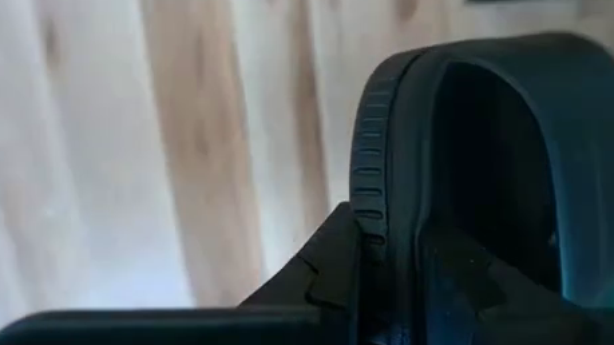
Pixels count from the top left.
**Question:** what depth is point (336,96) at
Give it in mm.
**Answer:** 258 millimetres

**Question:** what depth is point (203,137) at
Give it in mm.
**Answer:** 238 millimetres

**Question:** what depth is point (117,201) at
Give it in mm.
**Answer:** 230 millimetres

